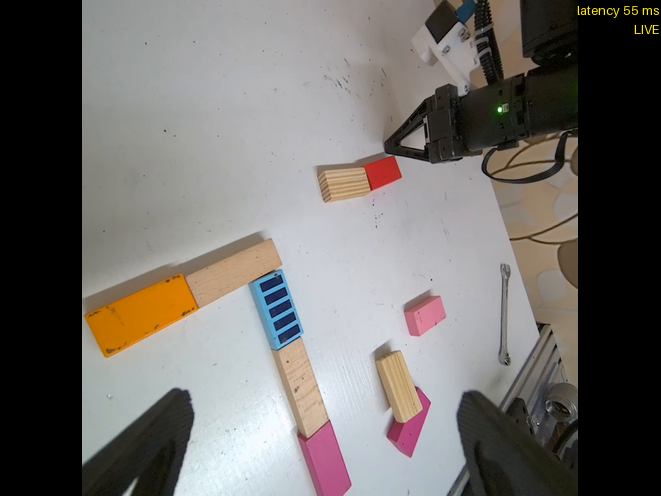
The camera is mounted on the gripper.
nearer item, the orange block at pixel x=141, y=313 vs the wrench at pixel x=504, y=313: orange block
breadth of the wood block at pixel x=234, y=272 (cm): 2.5
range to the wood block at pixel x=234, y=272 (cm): 21.9
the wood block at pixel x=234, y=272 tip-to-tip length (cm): 7.3
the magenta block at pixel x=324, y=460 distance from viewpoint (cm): 23.6
